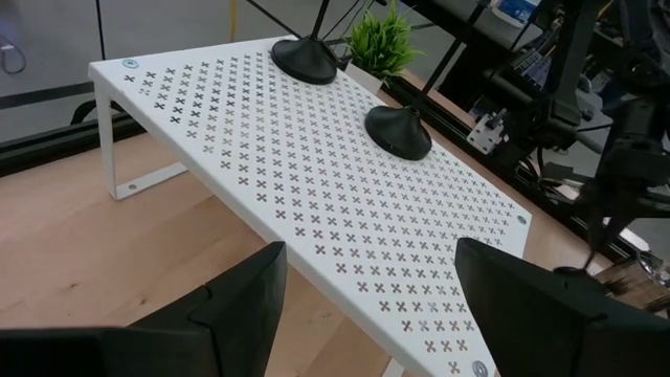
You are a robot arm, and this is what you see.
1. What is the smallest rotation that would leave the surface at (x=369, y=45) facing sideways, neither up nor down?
Approximately 22°.
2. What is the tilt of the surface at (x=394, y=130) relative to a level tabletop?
Approximately 30°.
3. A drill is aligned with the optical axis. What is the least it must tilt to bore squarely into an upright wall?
Approximately 41°.
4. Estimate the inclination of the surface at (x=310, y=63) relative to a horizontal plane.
Approximately 33°.
